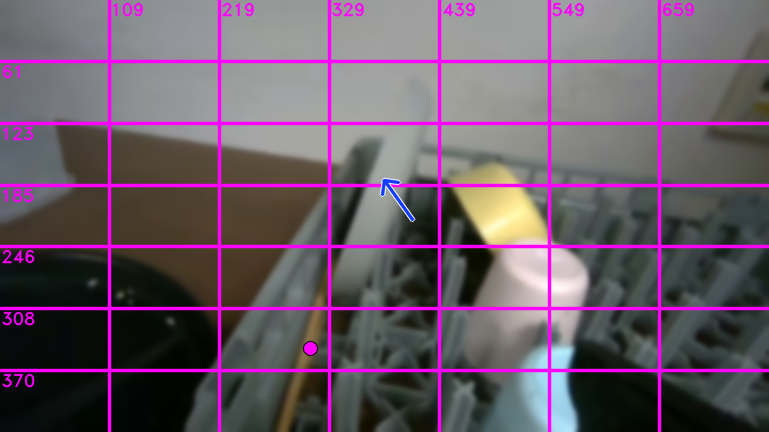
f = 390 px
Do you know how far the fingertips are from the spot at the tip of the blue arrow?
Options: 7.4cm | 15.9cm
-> 15.9cm
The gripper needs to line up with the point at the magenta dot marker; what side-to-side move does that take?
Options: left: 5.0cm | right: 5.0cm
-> left: 5.0cm
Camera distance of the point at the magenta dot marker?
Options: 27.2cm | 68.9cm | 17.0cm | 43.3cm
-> 27.2cm
